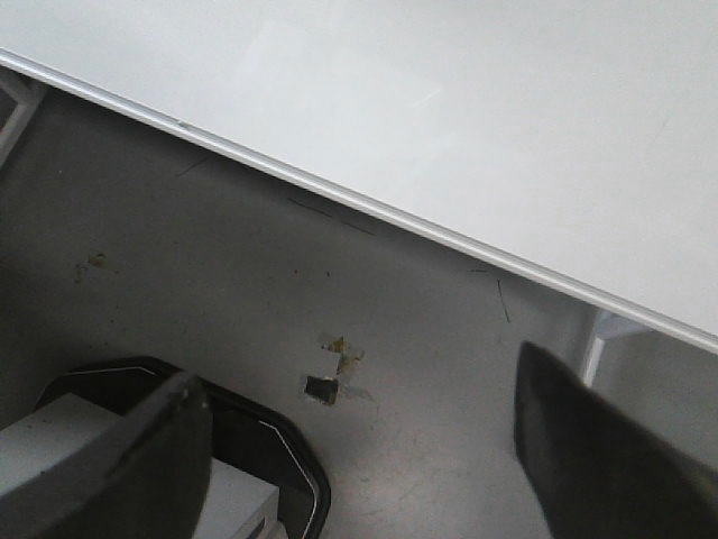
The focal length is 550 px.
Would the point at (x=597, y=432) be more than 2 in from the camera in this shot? Yes.
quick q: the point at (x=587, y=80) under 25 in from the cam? Yes.
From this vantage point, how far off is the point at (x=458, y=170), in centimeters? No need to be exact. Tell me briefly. The distance from the camera to the point at (x=458, y=170) is 43 cm.
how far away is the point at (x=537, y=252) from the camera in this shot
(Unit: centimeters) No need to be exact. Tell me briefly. The point at (x=537, y=252) is at a depth of 46 cm.
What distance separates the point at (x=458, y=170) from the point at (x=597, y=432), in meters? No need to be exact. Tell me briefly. A string stretched from the point at (x=458, y=170) to the point at (x=597, y=432) would measure 0.36 m.
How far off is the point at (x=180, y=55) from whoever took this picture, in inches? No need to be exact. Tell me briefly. Seen from the camera, the point at (x=180, y=55) lies at a depth of 18 in.
